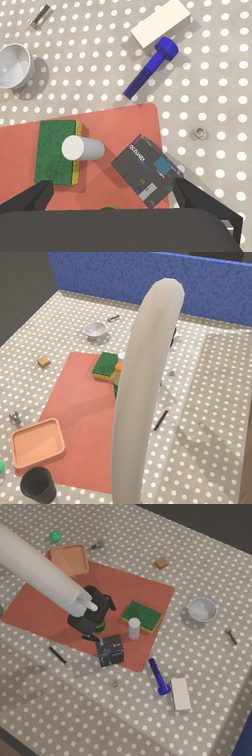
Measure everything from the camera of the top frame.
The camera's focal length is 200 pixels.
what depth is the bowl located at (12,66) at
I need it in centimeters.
43.6 cm
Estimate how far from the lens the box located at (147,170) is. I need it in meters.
0.241 m
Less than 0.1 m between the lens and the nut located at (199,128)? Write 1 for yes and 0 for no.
0
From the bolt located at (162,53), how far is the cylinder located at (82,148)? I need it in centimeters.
19.8 cm
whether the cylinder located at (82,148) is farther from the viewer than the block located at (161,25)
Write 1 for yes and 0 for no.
0
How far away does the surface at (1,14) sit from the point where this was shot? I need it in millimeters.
479 mm
